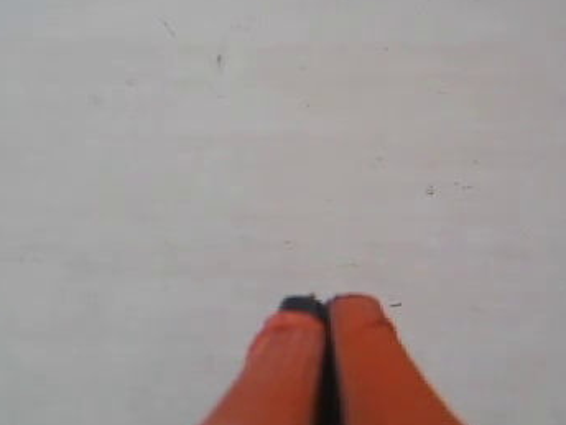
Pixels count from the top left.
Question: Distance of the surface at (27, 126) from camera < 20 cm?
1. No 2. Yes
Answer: 1.

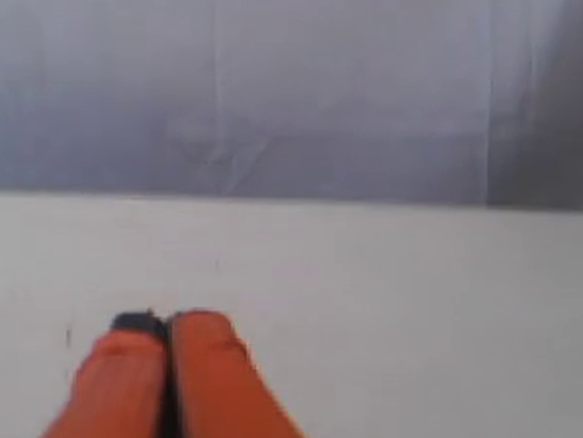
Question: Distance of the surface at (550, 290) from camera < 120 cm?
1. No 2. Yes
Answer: 2.

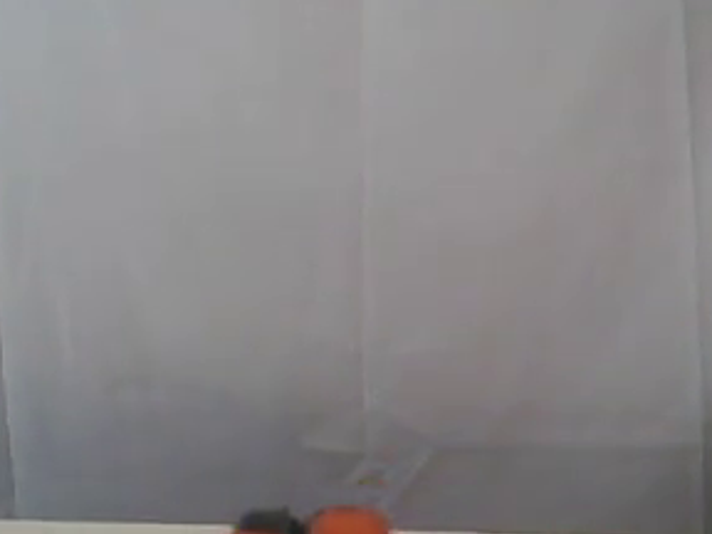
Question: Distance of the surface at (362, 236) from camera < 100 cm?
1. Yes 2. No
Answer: 1.

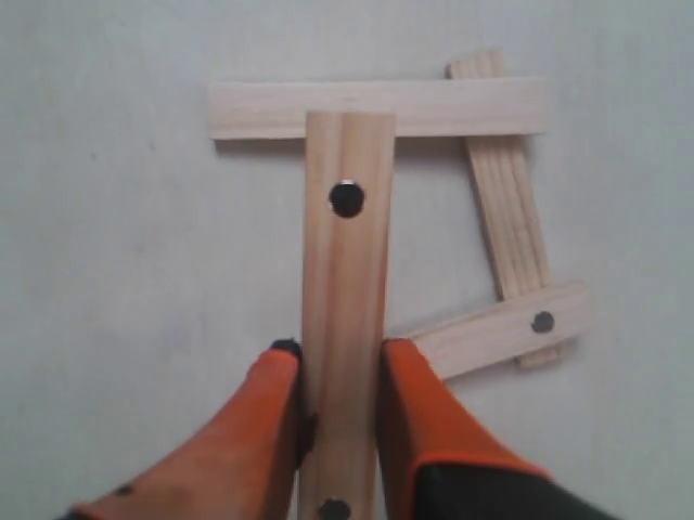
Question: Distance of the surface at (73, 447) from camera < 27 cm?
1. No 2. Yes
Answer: 2.

